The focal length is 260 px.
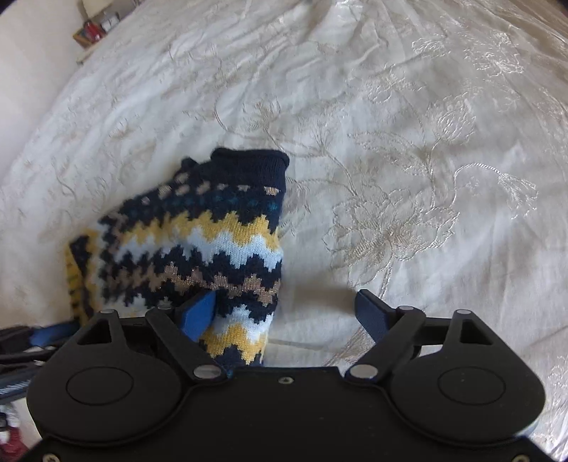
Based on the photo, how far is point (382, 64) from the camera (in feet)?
0.769

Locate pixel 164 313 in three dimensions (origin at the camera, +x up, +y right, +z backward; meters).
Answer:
(-0.030, -0.046, -0.089)

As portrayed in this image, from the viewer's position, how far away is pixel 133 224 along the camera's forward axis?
189 millimetres

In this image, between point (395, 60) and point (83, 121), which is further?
point (83, 121)

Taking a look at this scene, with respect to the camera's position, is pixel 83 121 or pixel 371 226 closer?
pixel 371 226

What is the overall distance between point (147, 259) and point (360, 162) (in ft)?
0.575

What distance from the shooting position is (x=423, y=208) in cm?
17.2

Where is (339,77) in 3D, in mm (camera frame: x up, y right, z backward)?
(163, 54, -239)

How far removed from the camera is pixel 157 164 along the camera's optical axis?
252 millimetres

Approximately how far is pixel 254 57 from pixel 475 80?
0.273 m

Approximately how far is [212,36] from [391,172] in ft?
1.328

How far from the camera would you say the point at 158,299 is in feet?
0.481

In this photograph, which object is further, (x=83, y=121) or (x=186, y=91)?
(x=83, y=121)

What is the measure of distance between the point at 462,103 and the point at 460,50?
0.124m

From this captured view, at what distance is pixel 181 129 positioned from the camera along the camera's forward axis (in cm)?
26.2

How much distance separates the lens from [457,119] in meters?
0.190

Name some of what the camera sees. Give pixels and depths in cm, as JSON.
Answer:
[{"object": "cream bedspread", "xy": [426, 160], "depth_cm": 18.5}]

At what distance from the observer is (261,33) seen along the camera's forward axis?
1.046 ft
